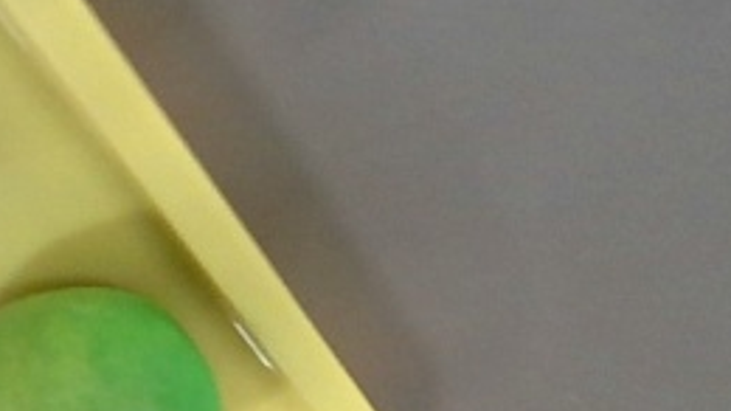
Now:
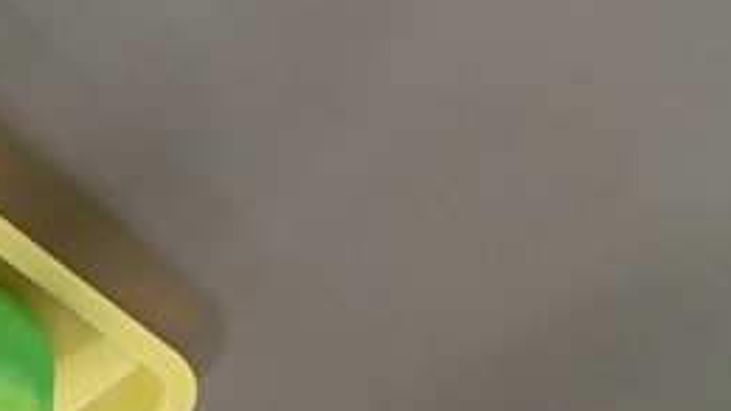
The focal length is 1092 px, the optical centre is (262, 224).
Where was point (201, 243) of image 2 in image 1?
[445, 278]
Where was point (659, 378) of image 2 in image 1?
out of view
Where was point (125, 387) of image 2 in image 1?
out of view
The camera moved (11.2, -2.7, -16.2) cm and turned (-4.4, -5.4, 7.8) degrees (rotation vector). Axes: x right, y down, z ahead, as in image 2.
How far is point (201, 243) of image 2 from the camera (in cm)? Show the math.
Same point in image 1: (445, 278)
Lens distortion: small
Corrected for the turn = (445, 278) rotated by (4.4, 5.4, -7.8) degrees = (553, 162)
Parallax in x = 553 - 201 = 352 px
Pixels from centre = 553 - 262 = 291 px
Depth = (focal length * move right - pixels from centre * move ahead) / parallax = (1092 * 11.2 - 291 * (-16.2)) / 352 = (12230.4 - (-4714.2)) / 352 = 16944.6 / 352 = 48.1 cm
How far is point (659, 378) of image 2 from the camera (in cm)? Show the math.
Same point in image 1: out of view, so can't triangulate
Estimated depth ≈ 57.5 cm
